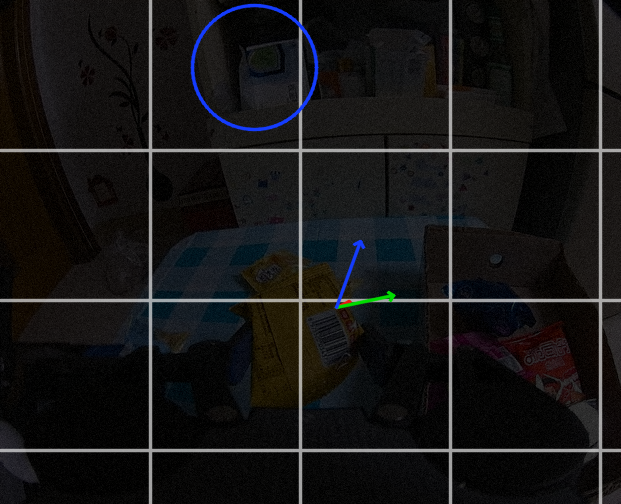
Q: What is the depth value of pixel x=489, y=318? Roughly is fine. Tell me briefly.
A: Depth: 22 centimetres.
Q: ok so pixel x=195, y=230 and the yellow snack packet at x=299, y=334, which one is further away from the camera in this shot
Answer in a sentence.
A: That's pixel x=195, y=230.
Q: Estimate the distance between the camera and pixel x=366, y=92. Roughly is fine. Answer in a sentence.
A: That's 38 centimetres.
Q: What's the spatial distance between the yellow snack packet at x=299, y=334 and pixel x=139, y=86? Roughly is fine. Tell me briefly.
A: Close to 106 centimetres.
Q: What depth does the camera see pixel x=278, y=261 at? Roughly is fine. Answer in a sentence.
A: I'd estimate 39 centimetres.
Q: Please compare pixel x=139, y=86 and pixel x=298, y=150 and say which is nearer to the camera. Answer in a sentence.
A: The nearer one is pixel x=298, y=150.
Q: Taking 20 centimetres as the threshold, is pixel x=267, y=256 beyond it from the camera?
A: yes
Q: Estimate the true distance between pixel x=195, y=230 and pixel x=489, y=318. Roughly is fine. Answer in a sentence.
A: That's roughly 69 centimetres.
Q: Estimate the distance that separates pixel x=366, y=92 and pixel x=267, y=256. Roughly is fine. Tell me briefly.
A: About 29 centimetres.
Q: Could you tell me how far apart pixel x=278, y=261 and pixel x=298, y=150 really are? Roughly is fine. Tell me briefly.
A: About 17 centimetres.
